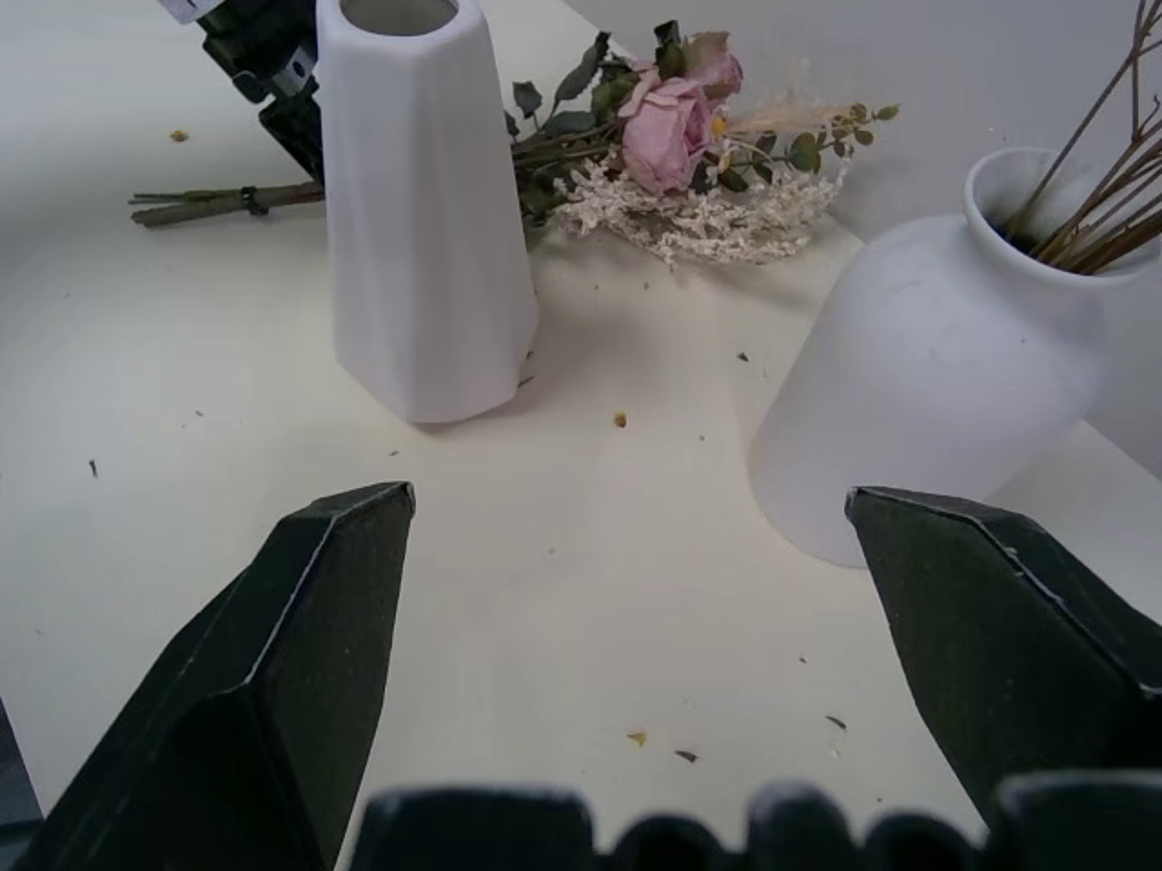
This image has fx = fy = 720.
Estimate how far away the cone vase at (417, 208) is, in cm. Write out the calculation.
True size ~ 5.9 cm
Edge pixels: (327, 215), (518, 202)
Size in the image = sqrt((518 - 327)**2 + (215 - 202)**2) = 191 px
Distance from the camera = focal length * true size / size in the image = 720 * 5.9 / 191 = 22.2 cm
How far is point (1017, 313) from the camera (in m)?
0.183
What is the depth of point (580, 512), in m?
0.278
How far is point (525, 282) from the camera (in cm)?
25.9
